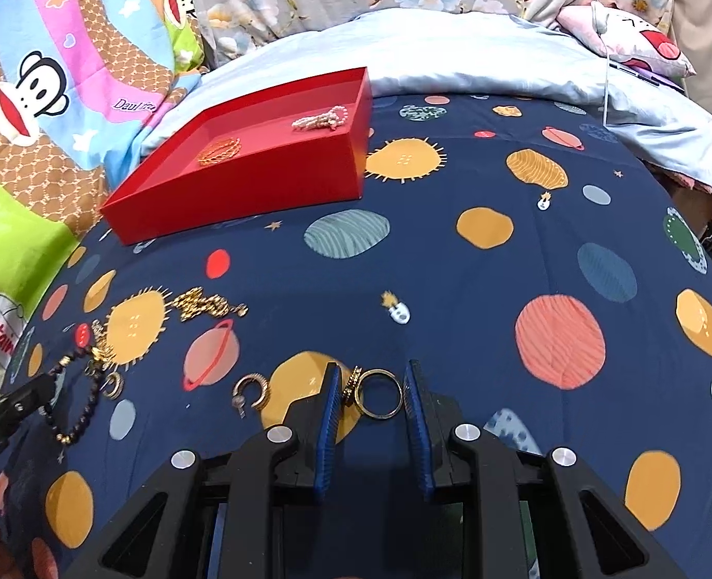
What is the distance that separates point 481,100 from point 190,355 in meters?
0.400

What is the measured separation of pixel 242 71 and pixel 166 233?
0.649 meters

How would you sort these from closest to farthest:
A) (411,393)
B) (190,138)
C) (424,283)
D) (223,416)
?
(411,393) < (223,416) < (424,283) < (190,138)

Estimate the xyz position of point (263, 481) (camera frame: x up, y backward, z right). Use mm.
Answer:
(-41, -58, -20)

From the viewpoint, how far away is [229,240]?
21.2cm

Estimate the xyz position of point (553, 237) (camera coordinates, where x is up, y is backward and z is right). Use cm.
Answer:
(3.1, -16.1, 11.5)

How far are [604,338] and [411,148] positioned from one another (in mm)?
209

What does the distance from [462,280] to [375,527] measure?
11.9 cm

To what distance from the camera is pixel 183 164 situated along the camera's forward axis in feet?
1.125

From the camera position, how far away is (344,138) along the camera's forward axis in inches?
6.97

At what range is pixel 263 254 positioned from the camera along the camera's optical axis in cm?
19.4

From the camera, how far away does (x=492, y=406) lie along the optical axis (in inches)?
4.39

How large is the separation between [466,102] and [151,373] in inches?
15.95

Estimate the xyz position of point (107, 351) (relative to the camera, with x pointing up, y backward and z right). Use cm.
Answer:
(-4.2, -17.3, -17.6)

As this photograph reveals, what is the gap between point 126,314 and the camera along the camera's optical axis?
0.629 ft

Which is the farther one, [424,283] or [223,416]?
[424,283]

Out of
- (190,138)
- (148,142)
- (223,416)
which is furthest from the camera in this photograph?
(148,142)

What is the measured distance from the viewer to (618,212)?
165 millimetres

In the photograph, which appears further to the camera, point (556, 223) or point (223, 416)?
point (556, 223)

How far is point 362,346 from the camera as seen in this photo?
5.58 inches

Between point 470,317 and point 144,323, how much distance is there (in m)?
0.200

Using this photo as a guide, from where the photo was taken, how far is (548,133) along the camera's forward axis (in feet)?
0.820

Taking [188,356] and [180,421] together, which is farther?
[188,356]
